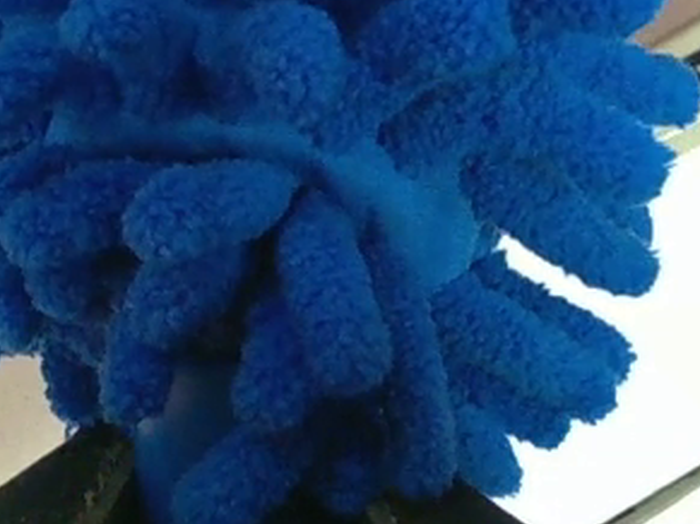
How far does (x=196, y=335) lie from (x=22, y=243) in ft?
0.07

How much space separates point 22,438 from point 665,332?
0.642 feet

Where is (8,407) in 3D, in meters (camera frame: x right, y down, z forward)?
(-0.107, 0.046, 0.286)

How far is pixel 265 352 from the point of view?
0.301 feet

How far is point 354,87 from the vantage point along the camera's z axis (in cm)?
9.3

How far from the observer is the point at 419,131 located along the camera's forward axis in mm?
99

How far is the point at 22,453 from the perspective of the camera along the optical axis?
0.936 ft

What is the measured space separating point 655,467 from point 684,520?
17 millimetres

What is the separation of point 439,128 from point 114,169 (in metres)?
0.03

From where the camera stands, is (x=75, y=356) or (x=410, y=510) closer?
(x=410, y=510)

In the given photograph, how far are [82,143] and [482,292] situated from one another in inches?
1.84

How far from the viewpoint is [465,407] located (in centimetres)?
11.0

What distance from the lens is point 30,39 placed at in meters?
0.10

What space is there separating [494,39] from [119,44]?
3.6 centimetres

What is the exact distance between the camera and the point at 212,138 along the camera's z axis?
9.6 cm

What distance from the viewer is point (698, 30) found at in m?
0.24

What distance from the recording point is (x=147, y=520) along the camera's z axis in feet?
0.33

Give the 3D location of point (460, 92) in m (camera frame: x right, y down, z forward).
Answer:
(0.011, -0.017, 0.099)

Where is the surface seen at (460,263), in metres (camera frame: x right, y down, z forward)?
(0.012, 0.000, 0.108)
